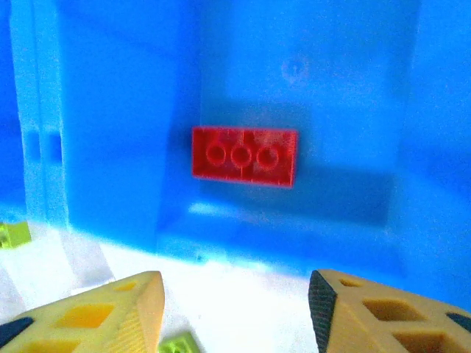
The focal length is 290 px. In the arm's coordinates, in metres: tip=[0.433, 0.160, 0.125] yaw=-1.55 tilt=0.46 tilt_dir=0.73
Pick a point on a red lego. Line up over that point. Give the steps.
Red lego: at (244, 156)
Where the gripper would land: (284, 212)
Gap right in the image ≈ -0.022 m
Gap up in the image ≈ 0.038 m
Image right, in the arm's axes = (cos(yaw), sin(yaw)) = (cos(-1.55), sin(-1.55)) = (0.021, -1.000)
Image up, in the arm's axes = (-sin(yaw), cos(yaw)) = (1.000, 0.021)
Move = gap right * image right + gap up * image up = -0.022 * (0.021, -1.000) + 0.038 * (1.000, 0.021) = (0.038, 0.023) m
Goal = tip + move = (0.433, 0.160) + (0.038, 0.023) = (0.471, 0.183) m
Length of the move = sqrt(0.038^2 + 0.023^2) = 0.044 m
Lined up already (within 0.02 m)? 0.044 >= 0.02, so no
